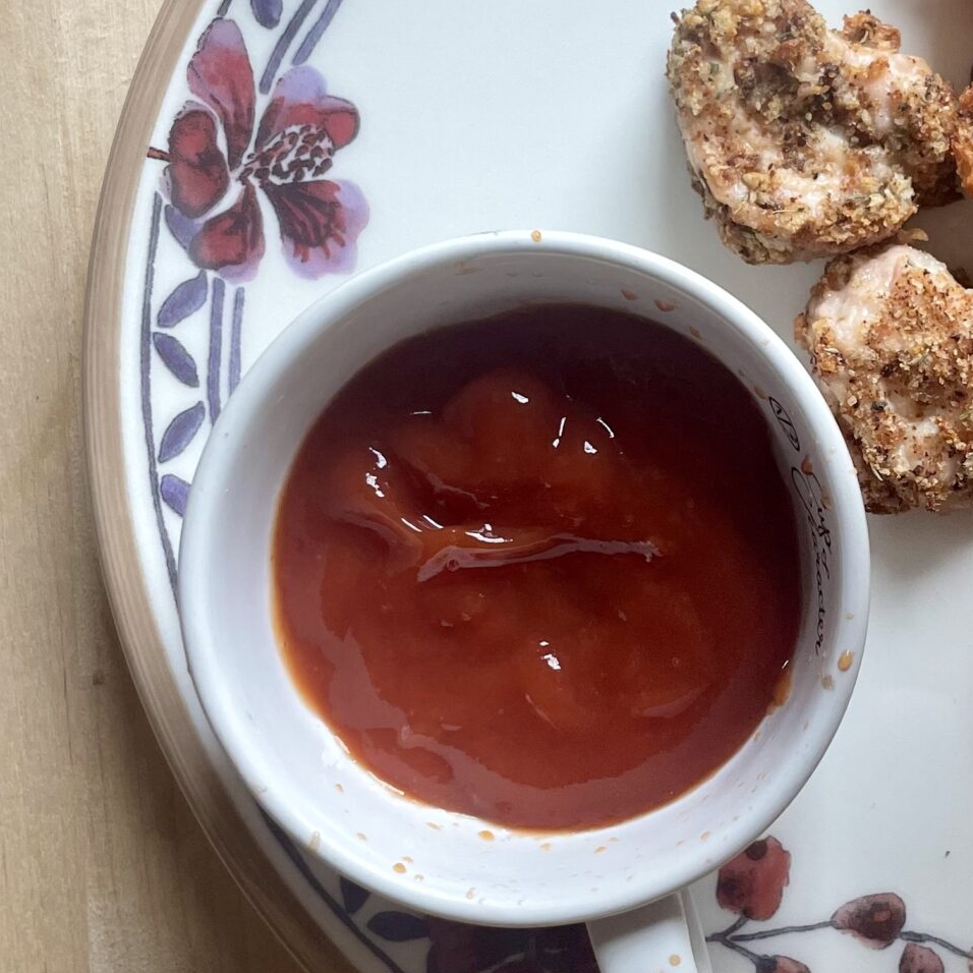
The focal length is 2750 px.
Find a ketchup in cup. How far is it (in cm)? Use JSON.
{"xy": [538, 568], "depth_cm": 33.9}
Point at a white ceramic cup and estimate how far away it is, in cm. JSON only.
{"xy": [452, 842], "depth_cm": 34.5}
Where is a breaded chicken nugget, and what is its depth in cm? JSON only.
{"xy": [953, 381], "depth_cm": 36.3}
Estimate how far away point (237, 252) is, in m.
0.369
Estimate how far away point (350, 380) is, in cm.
34.4
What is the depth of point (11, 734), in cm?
38.8
